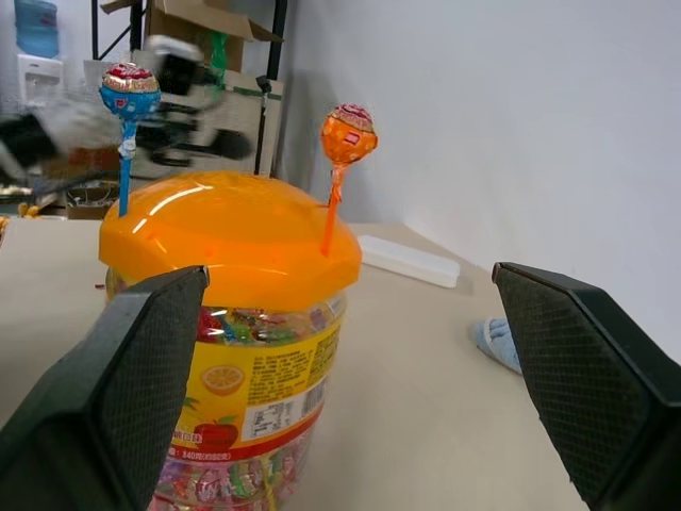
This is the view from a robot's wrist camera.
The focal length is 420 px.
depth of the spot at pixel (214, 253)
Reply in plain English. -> 184 mm.
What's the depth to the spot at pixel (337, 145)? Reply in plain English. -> Around 195 mm.
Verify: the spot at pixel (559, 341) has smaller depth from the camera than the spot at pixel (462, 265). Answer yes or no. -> Yes.
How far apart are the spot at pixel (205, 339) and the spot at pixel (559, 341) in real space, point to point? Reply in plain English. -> I get 155 mm.
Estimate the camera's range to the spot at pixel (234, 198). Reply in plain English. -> Depth: 214 mm.
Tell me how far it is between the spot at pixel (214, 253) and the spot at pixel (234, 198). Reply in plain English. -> Straight line: 41 mm.
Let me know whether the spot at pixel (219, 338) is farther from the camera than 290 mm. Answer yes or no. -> No.
